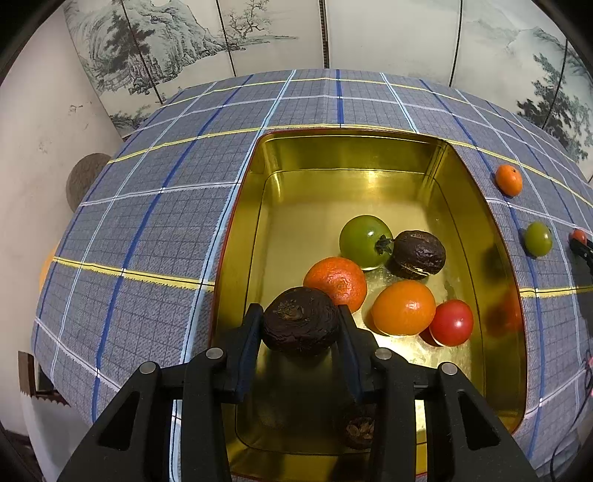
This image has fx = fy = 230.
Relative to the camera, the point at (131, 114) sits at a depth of 96.6 centimetres.
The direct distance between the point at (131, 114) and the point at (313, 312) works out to 164.4 centimetres.
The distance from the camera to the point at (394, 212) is 18.0 centimetres.
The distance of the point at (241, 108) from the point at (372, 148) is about 25.7 centimetres.
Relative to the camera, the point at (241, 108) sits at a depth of 31.8 centimetres.
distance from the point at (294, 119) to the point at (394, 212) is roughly 19.6 centimetres
